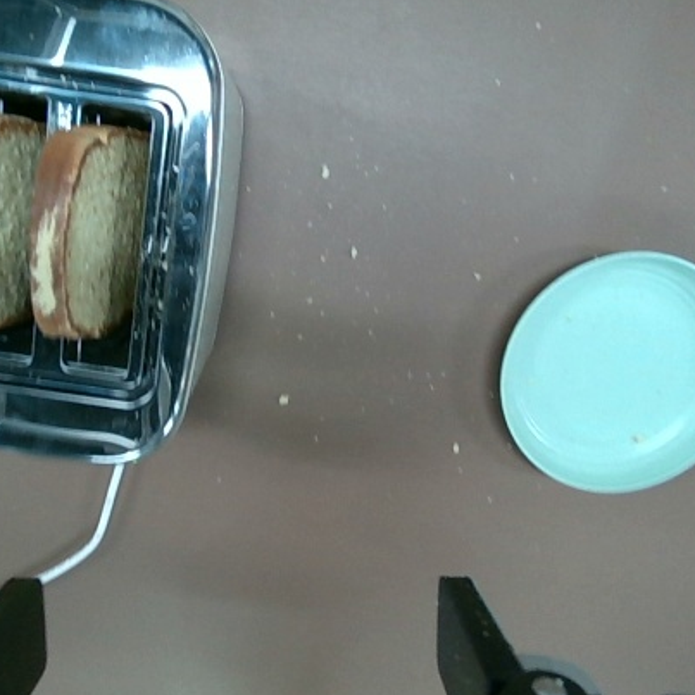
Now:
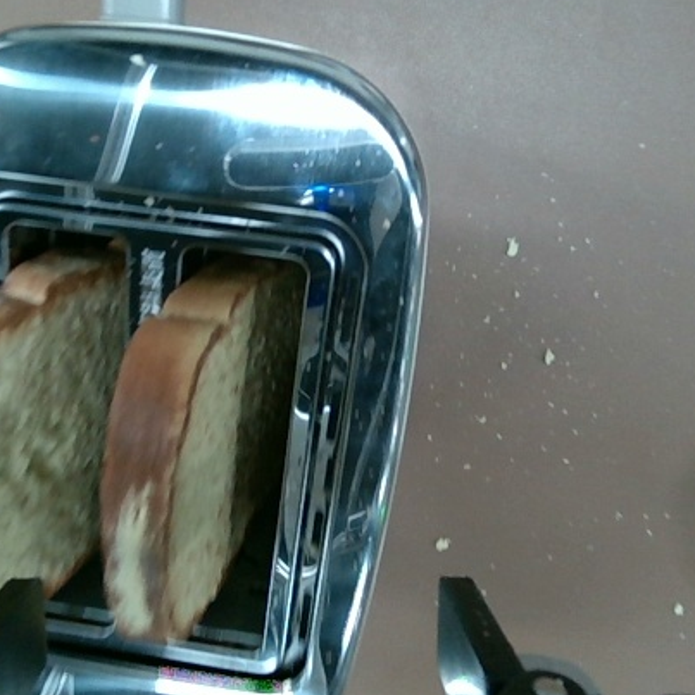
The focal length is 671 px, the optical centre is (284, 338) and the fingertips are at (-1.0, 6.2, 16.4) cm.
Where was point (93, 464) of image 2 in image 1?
[23, 255]
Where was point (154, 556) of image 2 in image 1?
[58, 252]
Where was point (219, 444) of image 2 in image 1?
[101, 221]
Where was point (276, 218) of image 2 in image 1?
[134, 87]
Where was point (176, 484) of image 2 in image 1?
[71, 214]
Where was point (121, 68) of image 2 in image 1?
out of view
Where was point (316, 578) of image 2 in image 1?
[160, 319]
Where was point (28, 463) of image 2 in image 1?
out of view
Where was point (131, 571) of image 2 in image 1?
[45, 263]
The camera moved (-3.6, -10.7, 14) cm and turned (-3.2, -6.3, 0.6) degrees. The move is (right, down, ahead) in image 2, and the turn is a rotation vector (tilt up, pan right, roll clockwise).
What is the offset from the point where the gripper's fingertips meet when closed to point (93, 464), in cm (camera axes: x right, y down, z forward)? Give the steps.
Match in image 1: (23, 255)
Lens distortion: small
Corrected for the turn = (23, 255) rotated by (3.2, 6.3, -0.6) degrees = (102, 223)
Parallax in y = 223 - 464 = -241 px
Pixels from centre = 223 - 338 = -115 px
Depth = (focal length * move down - pixels from centre * move ahead) / parallax = (671 * (-10.7) - (-115) * 14) / (-241) = (-7179.7 - (-1610)) / (-241) = -5569.7 / (-241) = 23.1 cm
Right of the camera = (x - centre x) * depth / focal length = (93 - 284) * 23.1 / 671 = -6.6 cm
Down from the camera = (y - centre y) * depth / focal length = (464 - 338) * 23.1 / 671 = 4.3 cm
Offset = (right, down, depth) - fingertips = (-6.6, 4.3, 23.1) - (-1.0, 6.2, 16.4) = (-5.6, -1.9, 6.7) cm
Between the fingers? no
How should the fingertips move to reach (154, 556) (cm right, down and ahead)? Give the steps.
Match in image 1: (58, 252)
Lens distortion: small
Corrected for the turn = (58, 252) rotated by (3.2, 6.3, -0.6) degrees = (135, 219)
Parallax in y = 219 - 556 = -337 px
Pixels from centre = 219 - 338 = -119 px
Depth = (focal length * move down - pixels from centre * move ahead) / parallax = (671 * (-10.7) - (-119) * 14) / (-337) = (-7179.7 - (-1666)) / (-337) = -5513.7 / (-337) = 16.4 cm
Right of the camera = (x - centre x) * depth / focal length = (154 - 284) * 16.4 / 671 = -3.2 cm
Down from the camera = (y - centre y) * depth / focal length = (556 - 338) * 16.4 / 671 = 5.3 cm
Offset = (right, down, depth) - fingertips = (-3.2, 5.3, 16.4) - (-1.0, 6.2, 16.4) = (-2.2, -0.9, 0.0) cm
Between the fingers? maybe
